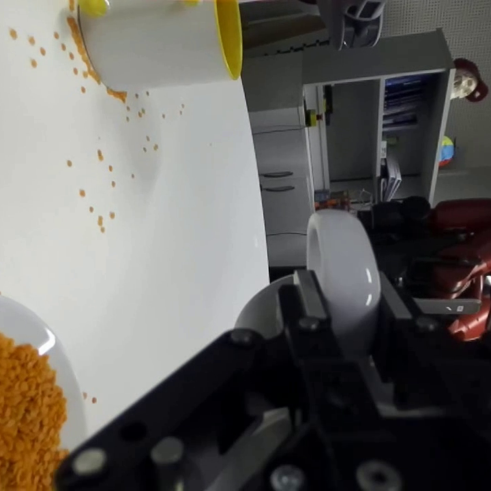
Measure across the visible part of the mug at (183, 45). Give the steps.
True span ~ 11.9 cm
Edges: (85, 45), (241, 45)
Span in pixels = 241 - 85 = 156 px
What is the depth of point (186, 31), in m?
0.302
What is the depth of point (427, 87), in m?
2.400
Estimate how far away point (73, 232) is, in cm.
29.2
